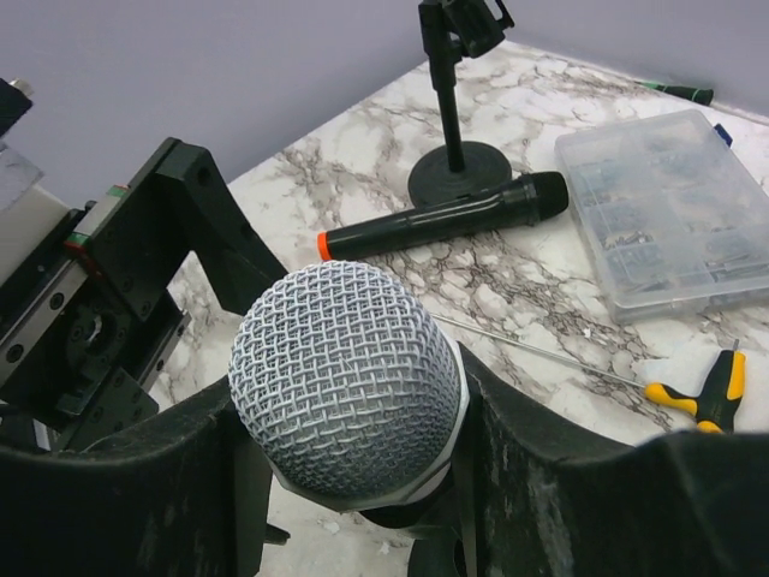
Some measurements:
### The black round-based mic holder at [434, 185] — left of the gripper or not?
no

### Closer to the jaws, the black microphone at [530, 198] or is it the grey-white microphone at [349, 385]?
the grey-white microphone

### Along the approach direction, how far must the gripper still advance to reach the black round-based mic holder at [434, 185] (cm)?
about 32.4 cm

